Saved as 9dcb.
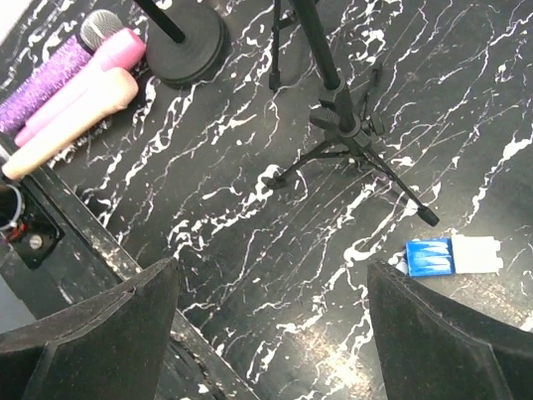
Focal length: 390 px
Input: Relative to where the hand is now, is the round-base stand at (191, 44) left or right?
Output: Left
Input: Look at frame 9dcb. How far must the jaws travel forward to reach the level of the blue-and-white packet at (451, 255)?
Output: 11.4 centimeters
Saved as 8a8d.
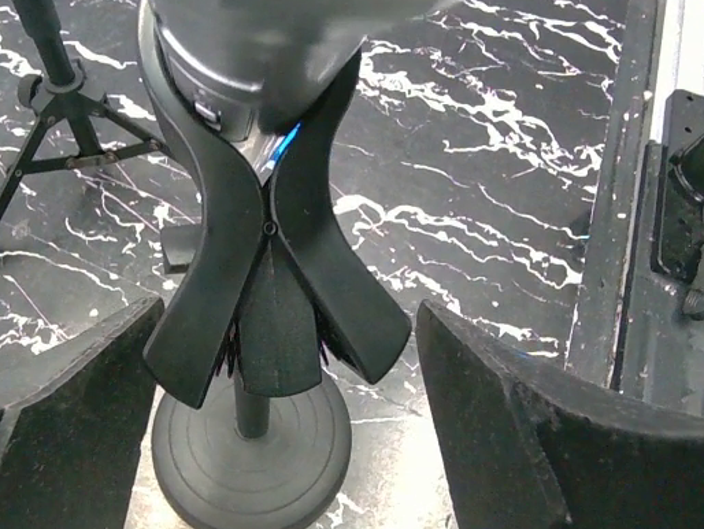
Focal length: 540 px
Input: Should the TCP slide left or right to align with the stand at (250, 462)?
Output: Left
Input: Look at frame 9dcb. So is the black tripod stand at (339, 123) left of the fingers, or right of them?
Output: Right
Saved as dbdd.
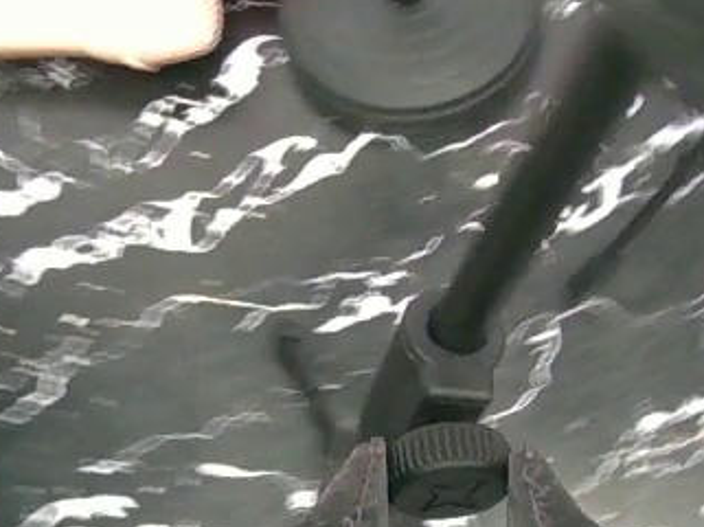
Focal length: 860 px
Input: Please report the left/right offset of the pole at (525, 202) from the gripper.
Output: 1.1 centimeters right
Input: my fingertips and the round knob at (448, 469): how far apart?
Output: 0.7 centimeters
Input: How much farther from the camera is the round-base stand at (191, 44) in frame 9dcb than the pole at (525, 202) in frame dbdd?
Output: 36.9 centimeters
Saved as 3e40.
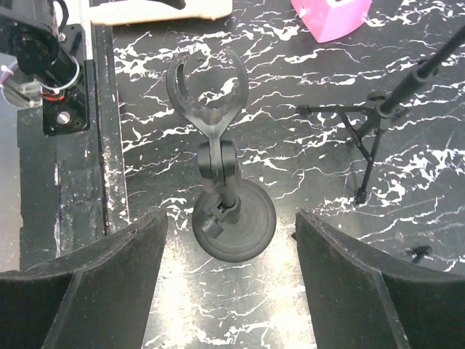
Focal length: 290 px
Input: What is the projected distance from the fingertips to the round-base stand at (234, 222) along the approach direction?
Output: 12.2 centimeters
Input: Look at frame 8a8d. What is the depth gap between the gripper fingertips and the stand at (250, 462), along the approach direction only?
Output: 1.7 centimeters
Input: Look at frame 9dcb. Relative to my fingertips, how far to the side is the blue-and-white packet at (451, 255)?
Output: 15.6 centimeters right
